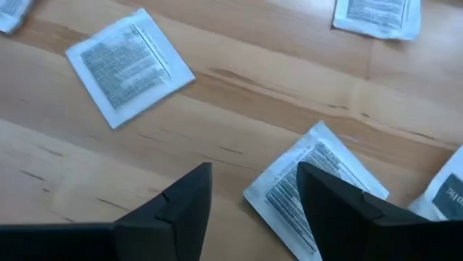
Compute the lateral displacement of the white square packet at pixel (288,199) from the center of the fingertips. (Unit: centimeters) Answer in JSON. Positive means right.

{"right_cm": 1.5}

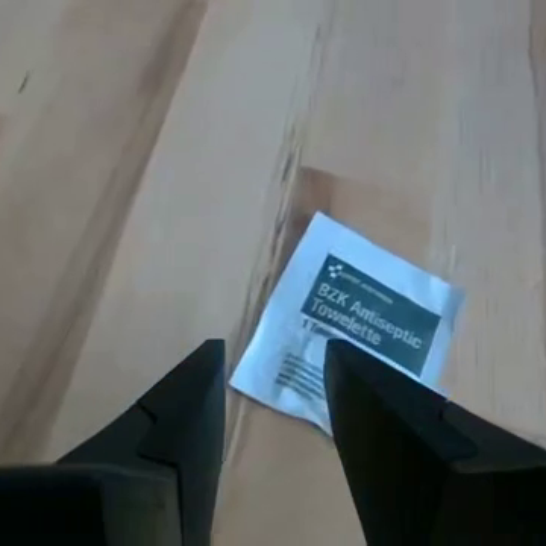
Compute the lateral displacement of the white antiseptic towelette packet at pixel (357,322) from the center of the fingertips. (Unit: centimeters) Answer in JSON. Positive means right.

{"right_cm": 2.3}

